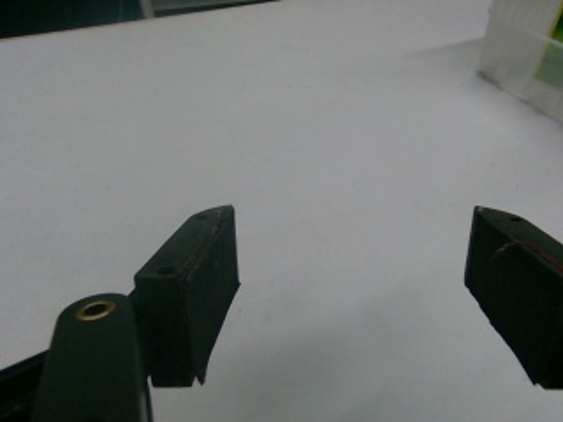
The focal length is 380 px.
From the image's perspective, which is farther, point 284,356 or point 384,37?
point 384,37

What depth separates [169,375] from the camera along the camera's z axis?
0.07m

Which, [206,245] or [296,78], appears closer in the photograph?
[206,245]

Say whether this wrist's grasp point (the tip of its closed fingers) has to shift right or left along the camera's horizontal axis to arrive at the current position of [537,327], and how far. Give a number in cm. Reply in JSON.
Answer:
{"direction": "right", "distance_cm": 3.1}

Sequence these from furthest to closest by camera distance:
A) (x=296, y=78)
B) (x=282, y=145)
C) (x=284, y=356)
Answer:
1. (x=296, y=78)
2. (x=282, y=145)
3. (x=284, y=356)

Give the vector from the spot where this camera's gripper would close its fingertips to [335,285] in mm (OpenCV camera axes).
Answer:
(6, 28, 68)

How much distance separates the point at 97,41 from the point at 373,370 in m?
0.36

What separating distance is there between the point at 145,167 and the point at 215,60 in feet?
0.47

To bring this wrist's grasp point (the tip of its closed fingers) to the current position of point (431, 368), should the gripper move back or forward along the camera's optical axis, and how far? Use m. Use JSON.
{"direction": "forward", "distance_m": 0.040}

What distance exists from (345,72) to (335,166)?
12.4 centimetres

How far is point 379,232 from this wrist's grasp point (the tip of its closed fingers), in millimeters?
95

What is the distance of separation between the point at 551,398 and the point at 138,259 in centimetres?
19.2

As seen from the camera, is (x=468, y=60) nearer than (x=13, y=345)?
No

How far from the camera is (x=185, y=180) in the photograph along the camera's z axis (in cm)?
23.2

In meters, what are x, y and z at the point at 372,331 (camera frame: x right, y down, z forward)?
(0.040, 0.053, 0.164)

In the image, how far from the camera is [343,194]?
0.22m

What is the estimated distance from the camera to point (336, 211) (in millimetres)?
213

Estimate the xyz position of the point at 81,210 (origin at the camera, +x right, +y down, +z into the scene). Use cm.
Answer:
(-10.7, 0.0, 21.7)

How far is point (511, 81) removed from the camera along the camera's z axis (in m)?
0.29

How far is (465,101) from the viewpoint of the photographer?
0.29m

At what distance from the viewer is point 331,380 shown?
0.15m

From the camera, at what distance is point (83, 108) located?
11.23 inches

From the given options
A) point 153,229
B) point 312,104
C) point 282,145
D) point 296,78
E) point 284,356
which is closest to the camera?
point 284,356

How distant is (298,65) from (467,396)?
0.28 meters

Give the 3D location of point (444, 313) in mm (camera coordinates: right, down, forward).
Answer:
(75, 47, 169)

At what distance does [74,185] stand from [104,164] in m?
0.02

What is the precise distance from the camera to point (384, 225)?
0.674 feet
